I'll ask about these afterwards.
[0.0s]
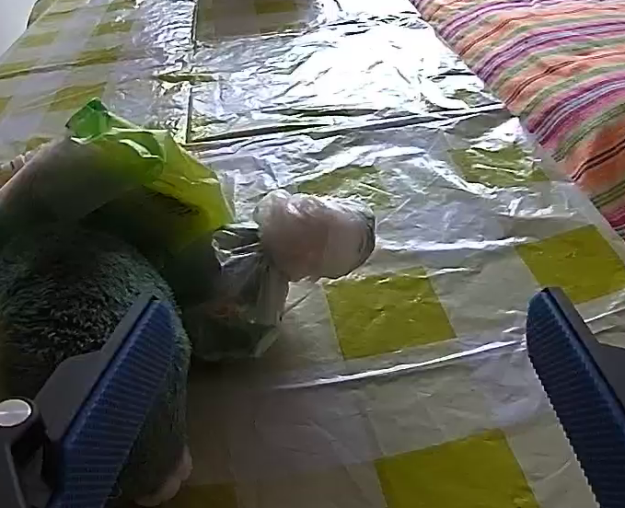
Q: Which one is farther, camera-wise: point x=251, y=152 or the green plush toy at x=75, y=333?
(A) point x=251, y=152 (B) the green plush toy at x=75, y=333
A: A
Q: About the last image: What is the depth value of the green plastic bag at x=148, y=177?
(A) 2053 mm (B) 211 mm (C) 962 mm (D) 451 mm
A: B
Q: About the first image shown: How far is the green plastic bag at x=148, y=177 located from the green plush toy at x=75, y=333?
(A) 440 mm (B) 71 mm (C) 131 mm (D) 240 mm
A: B
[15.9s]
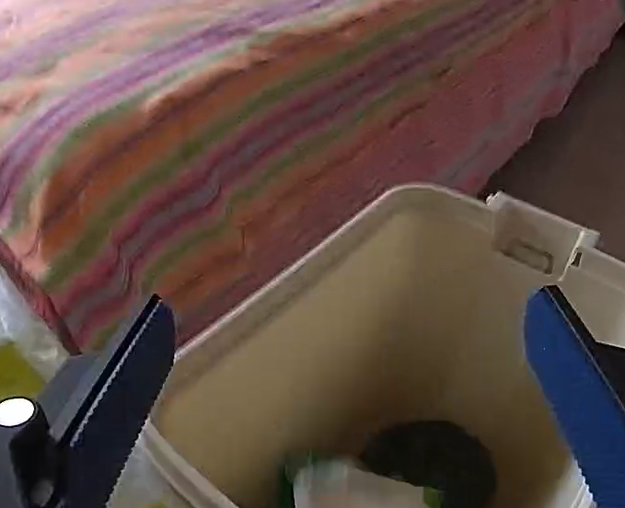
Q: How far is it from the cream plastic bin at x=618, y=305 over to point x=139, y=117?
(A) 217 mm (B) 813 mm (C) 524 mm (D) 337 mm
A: D
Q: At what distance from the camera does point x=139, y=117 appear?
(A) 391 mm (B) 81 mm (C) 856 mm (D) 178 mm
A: A
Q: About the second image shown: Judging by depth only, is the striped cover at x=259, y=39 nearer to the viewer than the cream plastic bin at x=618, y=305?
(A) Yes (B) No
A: B
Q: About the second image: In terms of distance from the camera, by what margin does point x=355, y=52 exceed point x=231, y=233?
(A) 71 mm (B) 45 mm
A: A
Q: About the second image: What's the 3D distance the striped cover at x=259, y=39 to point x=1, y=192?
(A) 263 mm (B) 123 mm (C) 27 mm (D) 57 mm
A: A
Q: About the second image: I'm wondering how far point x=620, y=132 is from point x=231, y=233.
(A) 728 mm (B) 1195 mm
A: B
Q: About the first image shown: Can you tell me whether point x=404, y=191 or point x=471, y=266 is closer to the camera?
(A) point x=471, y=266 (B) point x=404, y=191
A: A
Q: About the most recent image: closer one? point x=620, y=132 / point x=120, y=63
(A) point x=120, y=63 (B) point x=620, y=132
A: A
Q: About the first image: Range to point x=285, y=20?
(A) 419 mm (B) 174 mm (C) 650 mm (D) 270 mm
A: C
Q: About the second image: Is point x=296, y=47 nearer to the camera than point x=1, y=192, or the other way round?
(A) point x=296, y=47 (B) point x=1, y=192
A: B
